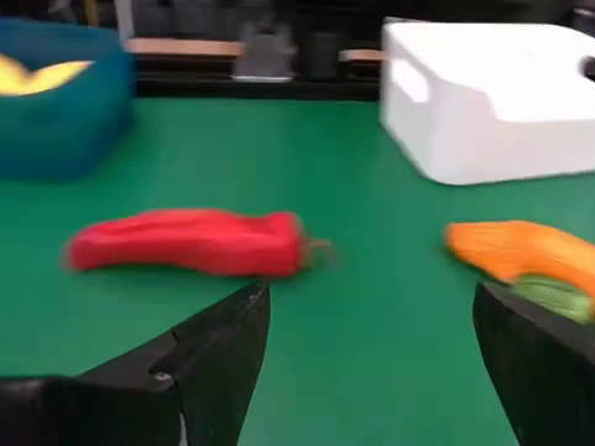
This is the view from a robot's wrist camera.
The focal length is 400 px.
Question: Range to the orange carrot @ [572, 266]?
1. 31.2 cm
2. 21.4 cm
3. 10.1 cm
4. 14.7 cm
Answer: 2

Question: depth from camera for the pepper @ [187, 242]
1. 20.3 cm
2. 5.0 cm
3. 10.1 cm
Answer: 1

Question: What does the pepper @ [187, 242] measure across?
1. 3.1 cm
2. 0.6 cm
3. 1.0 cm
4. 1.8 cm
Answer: 1

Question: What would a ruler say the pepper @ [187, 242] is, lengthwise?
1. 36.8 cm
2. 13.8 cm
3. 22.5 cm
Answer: 2

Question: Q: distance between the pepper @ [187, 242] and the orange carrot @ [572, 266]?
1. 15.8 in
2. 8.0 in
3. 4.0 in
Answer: 2

